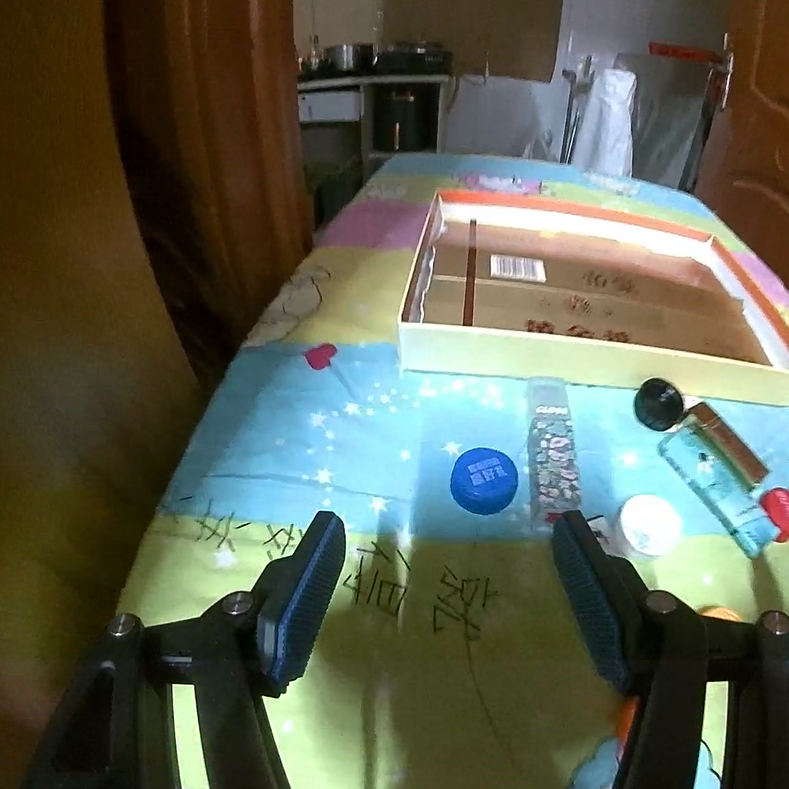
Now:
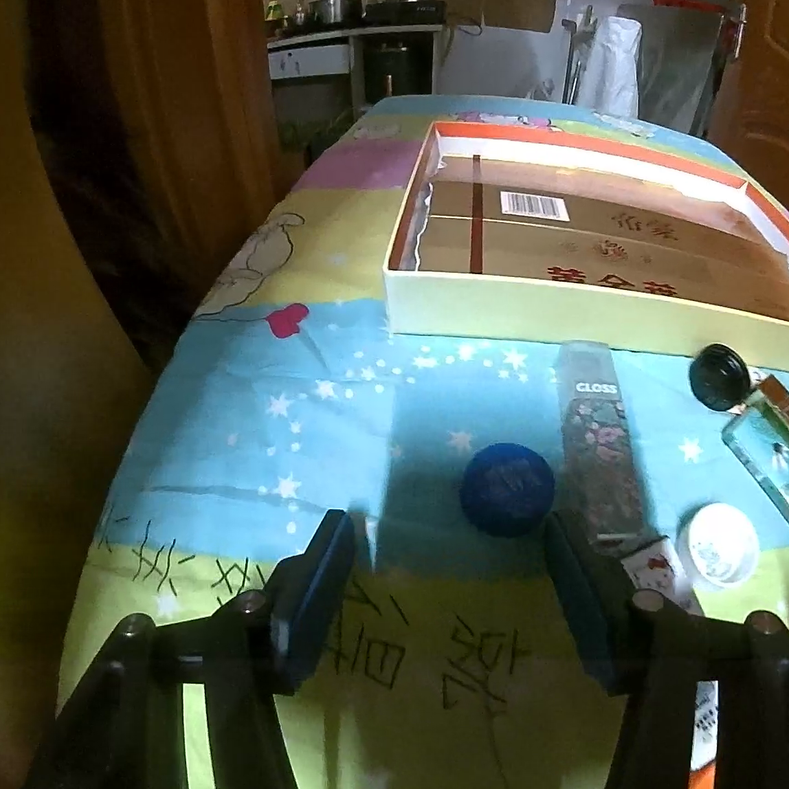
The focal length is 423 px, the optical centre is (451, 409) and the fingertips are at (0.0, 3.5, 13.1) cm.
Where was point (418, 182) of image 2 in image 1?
[424, 246]
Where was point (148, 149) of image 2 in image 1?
[206, 206]
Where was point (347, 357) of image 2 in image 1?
[368, 386]
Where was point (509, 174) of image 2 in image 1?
[500, 238]
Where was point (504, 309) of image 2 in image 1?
[487, 354]
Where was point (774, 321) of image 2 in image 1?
[714, 359]
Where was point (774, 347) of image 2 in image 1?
[714, 380]
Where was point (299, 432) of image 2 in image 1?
[333, 438]
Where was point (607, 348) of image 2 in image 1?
[563, 382]
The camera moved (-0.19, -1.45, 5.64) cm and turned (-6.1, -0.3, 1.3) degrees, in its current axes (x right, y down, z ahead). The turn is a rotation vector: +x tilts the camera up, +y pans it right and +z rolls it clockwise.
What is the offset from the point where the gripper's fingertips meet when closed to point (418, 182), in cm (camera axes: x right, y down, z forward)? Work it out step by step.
In image 1: (424, 246)
Lens distortion: too large to triangulate
Estimated depth ≈ 22.5 cm
Right of the camera ≈ -1.9 cm
Down from the camera ≈ -13.5 cm
From the fingertips = (right, down, depth) - fingertips = (-1.9, -13.5, 22.5) - (0.0, 3.5, 13.1) = (-1.9, -17.0, 9.4) cm
Between the fingers? no
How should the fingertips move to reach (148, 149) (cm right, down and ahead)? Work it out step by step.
In image 1: (206, 206)
Lens distortion: too large to triangulate
Estimated depth ≈ 14.0 cm
Right of the camera ≈ -15.2 cm
Down from the camera ≈ -13.1 cm
From the fingertips = (right, down, depth) - fingertips = (-15.2, -13.1, 14.0) - (0.0, 3.5, 13.1) = (-15.2, -16.6, 0.9) cm
Between the fingers? no
